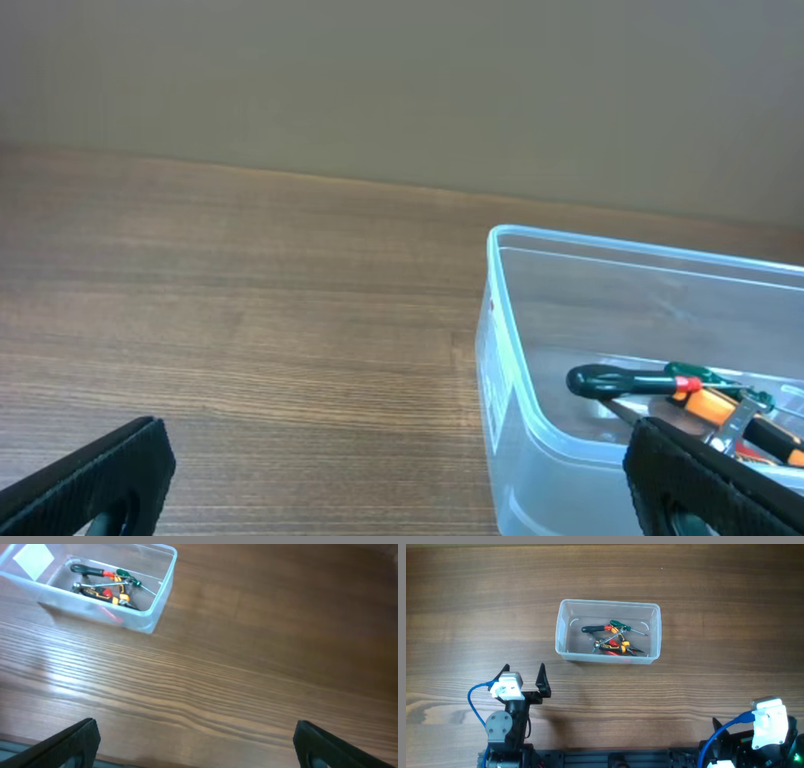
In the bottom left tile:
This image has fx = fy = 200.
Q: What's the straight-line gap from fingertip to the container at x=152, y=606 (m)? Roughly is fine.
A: The fingertips are 0.32 m from the container at x=152, y=606.
